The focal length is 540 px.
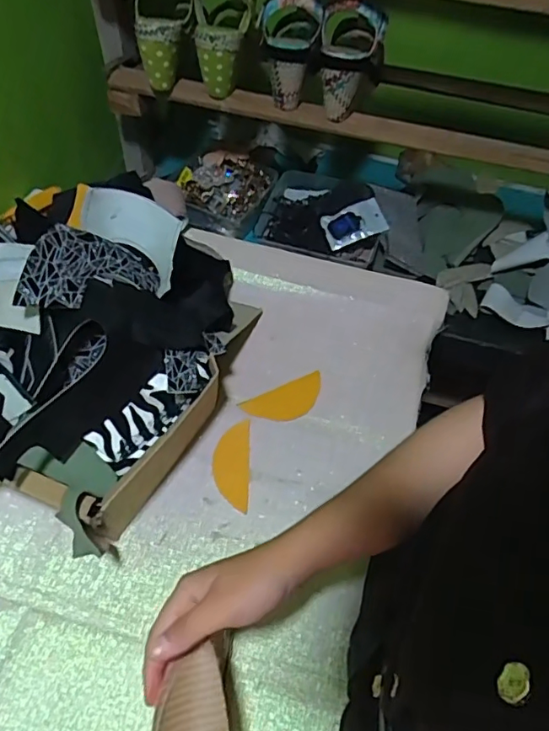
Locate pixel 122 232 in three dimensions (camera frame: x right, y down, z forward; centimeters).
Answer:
(-17.2, -15.2, 61.3)

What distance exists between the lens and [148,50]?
0.689m

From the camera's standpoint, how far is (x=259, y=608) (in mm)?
366

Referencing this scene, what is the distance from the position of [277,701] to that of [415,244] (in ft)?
2.295

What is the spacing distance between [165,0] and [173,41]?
0.061 meters

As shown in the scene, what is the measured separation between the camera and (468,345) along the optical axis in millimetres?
844

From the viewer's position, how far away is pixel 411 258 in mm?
912

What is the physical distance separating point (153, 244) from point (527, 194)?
75.2 centimetres

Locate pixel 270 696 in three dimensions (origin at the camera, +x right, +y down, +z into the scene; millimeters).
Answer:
(-4, 292, 485)

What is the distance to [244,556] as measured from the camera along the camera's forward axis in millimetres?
392

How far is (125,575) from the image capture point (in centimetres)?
52.7

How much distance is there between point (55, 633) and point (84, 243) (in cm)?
37.0

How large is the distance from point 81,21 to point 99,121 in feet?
0.527

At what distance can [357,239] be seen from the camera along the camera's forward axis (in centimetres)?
86.4

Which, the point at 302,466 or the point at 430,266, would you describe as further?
the point at 430,266

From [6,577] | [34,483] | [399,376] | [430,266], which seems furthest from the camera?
[430,266]

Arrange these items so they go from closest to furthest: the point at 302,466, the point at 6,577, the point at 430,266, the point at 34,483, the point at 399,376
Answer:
1. the point at 34,483
2. the point at 6,577
3. the point at 302,466
4. the point at 399,376
5. the point at 430,266

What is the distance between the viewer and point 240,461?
598 mm

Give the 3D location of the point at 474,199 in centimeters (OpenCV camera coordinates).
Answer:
(34.6, -28.8, 94.0)

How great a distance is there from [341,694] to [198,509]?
0.214 m

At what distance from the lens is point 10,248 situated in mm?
534

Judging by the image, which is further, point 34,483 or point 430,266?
point 430,266

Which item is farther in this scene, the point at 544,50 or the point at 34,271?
the point at 544,50
